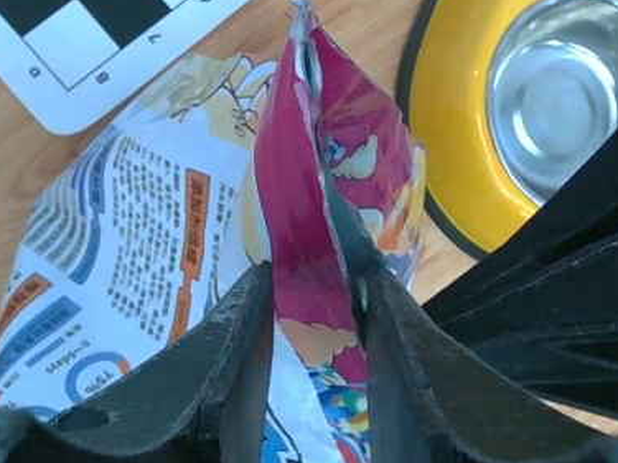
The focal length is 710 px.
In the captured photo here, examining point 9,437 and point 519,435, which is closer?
point 9,437

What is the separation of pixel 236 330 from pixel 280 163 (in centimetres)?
4.0

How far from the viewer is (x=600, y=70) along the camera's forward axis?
454 millimetres

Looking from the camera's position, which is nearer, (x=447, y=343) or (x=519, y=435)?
(x=519, y=435)

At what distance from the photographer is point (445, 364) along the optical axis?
9.4cm

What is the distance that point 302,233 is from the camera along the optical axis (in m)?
0.138

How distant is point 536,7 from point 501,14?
23 millimetres

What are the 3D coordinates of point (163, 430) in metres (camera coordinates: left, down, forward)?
(0.014, 0.019, 0.071)

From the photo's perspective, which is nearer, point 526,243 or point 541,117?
point 526,243

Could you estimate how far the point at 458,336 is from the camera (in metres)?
0.144

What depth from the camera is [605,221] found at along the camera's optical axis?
4.74 inches

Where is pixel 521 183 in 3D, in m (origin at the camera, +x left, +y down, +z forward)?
(-0.124, -0.028, 0.411)

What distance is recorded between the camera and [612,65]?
451 millimetres

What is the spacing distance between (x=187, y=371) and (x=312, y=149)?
5.2 cm

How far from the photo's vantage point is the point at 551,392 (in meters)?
0.151

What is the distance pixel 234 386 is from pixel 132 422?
19 mm

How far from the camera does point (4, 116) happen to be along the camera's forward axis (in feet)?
1.244

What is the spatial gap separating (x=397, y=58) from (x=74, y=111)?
0.193 metres

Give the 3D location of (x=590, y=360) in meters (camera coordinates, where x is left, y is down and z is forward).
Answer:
(-0.053, 0.024, 0.133)

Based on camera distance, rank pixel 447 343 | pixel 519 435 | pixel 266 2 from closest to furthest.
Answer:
pixel 519 435 → pixel 447 343 → pixel 266 2

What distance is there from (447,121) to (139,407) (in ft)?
1.175

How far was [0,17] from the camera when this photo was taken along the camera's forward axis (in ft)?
1.235

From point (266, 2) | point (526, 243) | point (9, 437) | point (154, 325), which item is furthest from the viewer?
point (266, 2)
